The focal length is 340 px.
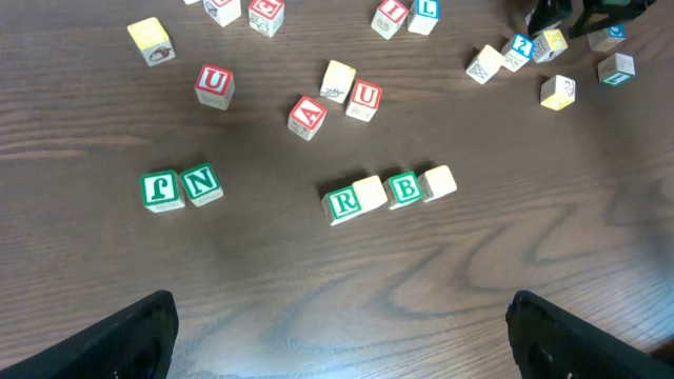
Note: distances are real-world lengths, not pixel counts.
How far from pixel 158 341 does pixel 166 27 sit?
39.5cm

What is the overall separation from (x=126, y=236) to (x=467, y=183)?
36.8cm

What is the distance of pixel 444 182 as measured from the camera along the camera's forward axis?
0.370 meters

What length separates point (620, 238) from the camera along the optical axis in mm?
438

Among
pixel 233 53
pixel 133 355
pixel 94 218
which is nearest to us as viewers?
pixel 133 355

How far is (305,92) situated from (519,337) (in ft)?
1.162

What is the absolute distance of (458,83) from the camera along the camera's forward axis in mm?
446

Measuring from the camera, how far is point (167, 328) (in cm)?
9.2

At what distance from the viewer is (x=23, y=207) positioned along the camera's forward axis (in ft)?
1.009

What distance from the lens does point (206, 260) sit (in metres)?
0.329

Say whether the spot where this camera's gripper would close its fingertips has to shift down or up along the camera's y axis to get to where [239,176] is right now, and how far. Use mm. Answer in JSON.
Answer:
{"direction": "up", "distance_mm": 48}

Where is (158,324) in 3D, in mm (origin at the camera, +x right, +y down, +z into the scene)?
(-47, 35, 87)

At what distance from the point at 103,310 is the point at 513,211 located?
0.444m

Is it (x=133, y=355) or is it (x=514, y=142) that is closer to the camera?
(x=133, y=355)

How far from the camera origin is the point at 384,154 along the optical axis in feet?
1.305

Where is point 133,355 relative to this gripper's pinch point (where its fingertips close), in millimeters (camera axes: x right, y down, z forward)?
(-47, 5, -16)

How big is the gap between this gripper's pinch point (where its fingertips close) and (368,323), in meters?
0.272

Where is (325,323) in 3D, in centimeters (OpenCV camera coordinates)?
(-1.3, 13.2, 33.7)

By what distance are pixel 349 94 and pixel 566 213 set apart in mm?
312

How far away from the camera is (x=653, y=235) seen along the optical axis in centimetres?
45.1

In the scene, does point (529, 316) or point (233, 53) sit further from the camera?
point (233, 53)

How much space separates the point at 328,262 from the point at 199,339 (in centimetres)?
13.8

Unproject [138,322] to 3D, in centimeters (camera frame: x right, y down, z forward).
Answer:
(-4.7, 3.1, 7.9)

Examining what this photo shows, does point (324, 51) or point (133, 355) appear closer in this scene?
point (133, 355)

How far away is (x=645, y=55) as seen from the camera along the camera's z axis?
0.539 meters

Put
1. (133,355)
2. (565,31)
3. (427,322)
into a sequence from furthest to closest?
(565,31) > (427,322) > (133,355)

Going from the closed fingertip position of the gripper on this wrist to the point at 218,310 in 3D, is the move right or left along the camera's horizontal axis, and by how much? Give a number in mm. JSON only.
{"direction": "left", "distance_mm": 113}
